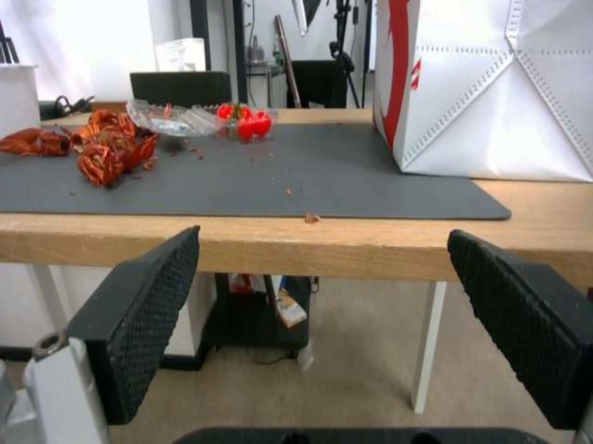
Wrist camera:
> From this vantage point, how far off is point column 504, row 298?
approx. 8.9 centimetres
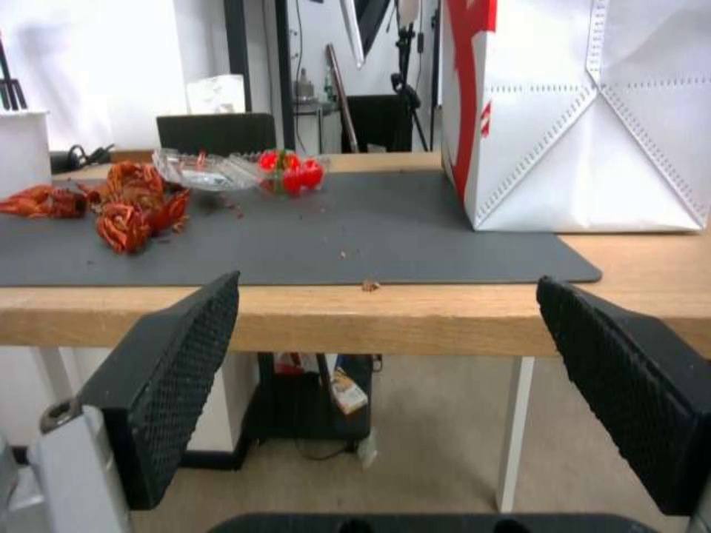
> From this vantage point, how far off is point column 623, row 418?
approx. 8.2 centimetres
